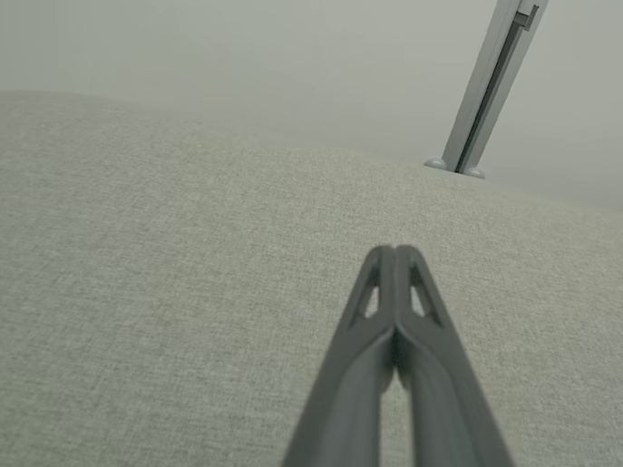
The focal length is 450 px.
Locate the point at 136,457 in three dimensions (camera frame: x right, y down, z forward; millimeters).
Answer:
(-63, 82, 177)

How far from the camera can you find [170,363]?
20.9 cm

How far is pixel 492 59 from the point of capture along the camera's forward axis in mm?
638

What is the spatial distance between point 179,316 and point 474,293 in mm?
168

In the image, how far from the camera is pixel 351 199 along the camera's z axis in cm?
34.9

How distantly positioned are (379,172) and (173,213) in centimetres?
18.6

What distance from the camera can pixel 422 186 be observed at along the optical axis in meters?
0.390

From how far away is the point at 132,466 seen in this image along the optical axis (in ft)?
0.574

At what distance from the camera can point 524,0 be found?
1.920 feet

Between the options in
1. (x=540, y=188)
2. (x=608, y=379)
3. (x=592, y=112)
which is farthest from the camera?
(x=540, y=188)

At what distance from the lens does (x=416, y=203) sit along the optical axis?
35.8 cm

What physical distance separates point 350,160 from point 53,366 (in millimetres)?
290

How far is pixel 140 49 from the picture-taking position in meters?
0.749

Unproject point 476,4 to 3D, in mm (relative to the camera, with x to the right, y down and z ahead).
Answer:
(231, -329, 600)

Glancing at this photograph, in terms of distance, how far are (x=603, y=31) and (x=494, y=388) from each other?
2.034 ft

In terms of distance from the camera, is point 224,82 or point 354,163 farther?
point 224,82

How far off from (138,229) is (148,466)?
14.3 centimetres

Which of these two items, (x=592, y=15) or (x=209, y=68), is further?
(x=209, y=68)

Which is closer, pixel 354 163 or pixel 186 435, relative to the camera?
pixel 186 435

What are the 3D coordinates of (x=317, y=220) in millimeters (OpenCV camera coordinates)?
(5, -9, 313)

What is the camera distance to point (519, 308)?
0.863ft

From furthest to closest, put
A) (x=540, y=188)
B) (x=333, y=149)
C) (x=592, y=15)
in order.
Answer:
1. (x=540, y=188)
2. (x=592, y=15)
3. (x=333, y=149)

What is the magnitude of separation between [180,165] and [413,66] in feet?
1.478
